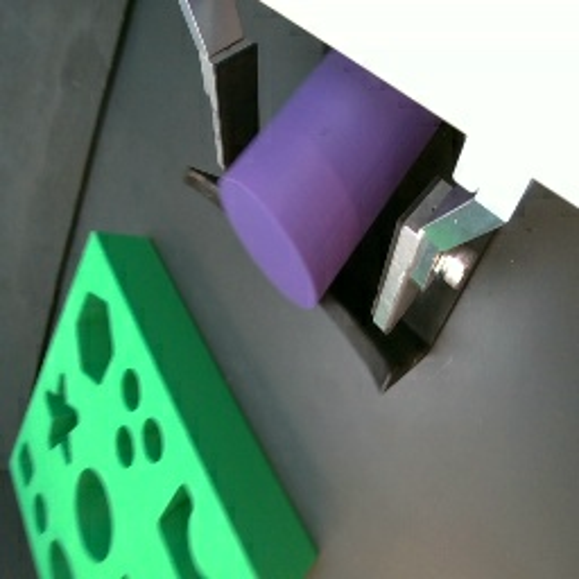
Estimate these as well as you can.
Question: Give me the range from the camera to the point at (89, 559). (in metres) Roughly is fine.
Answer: 0.27 m

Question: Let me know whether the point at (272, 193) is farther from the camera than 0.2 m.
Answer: No

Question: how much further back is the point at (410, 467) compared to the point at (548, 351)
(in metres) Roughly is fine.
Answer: 0.03 m

